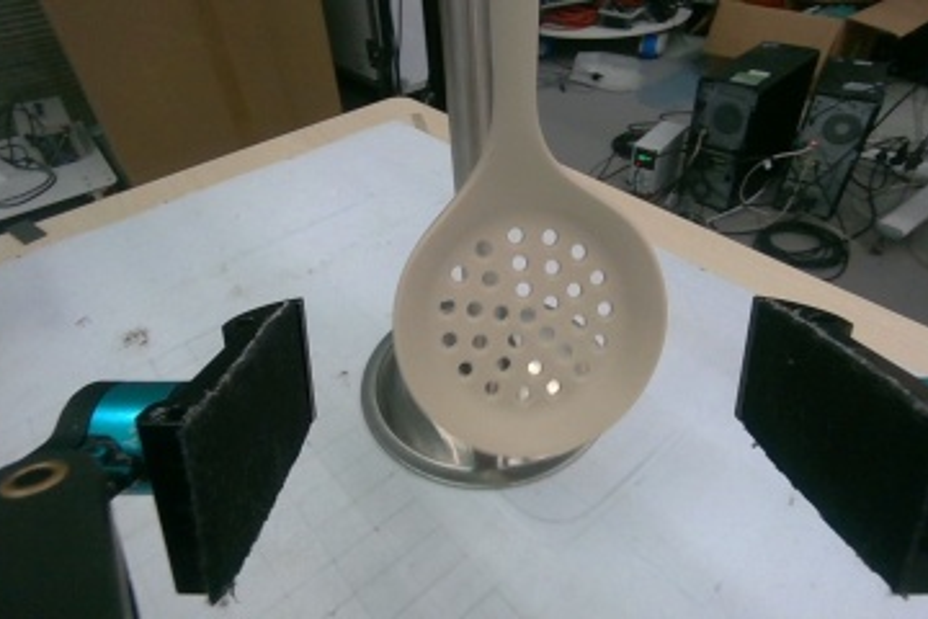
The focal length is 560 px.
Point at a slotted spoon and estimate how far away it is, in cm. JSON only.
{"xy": [532, 305], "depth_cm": 19.6}
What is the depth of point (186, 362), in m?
0.361
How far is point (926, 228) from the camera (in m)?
1.474
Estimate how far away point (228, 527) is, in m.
0.070
